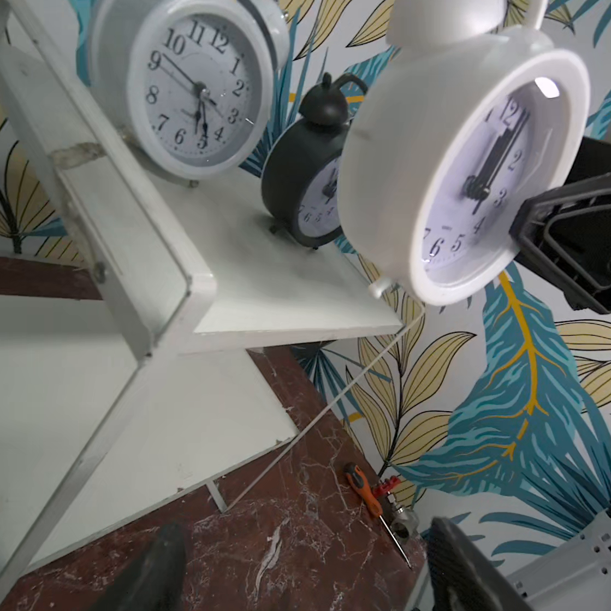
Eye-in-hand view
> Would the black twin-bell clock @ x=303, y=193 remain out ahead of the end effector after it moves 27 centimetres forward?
Nope
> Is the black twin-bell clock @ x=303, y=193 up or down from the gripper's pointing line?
Up
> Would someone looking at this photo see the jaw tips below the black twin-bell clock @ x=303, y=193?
Yep
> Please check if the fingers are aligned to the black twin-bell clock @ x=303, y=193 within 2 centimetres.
Nope
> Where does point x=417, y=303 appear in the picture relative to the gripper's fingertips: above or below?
Above
